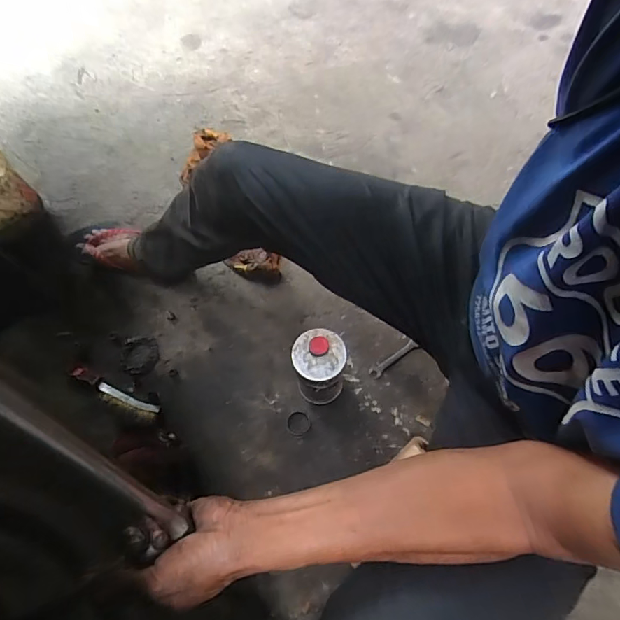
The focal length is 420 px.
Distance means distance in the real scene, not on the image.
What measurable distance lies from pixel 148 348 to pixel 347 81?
34.05 inches

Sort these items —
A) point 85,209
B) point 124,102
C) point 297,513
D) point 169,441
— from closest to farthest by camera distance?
point 297,513 < point 169,441 < point 85,209 < point 124,102

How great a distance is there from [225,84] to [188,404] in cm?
85.8

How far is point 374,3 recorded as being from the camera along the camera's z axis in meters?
1.286

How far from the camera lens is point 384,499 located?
34.1cm

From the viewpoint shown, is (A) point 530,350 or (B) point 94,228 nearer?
(A) point 530,350

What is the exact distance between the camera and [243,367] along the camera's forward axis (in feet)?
2.750

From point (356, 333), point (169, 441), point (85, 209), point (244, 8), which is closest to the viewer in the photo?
point (169, 441)

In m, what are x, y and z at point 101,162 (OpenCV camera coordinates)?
(-0.516, -0.362, 1.063)

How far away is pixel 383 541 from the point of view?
1.050 feet

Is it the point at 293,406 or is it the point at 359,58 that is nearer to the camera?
the point at 293,406

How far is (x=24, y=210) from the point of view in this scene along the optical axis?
91.1 centimetres

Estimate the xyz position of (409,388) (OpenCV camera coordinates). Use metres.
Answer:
(0.191, 0.151, 0.810)

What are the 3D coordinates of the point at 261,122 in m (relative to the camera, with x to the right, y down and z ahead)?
(-0.124, -0.474, 1.099)

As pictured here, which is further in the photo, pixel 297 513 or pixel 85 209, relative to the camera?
pixel 85 209

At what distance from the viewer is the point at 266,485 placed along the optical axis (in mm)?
737

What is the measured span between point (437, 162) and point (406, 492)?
2.901ft

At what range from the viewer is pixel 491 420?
1.508 ft

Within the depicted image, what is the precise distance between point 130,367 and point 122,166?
522mm

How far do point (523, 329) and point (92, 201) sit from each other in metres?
1.008

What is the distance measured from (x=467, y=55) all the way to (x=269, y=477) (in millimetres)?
1188

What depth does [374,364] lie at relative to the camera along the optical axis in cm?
83.1

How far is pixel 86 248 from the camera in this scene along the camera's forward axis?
0.891 metres
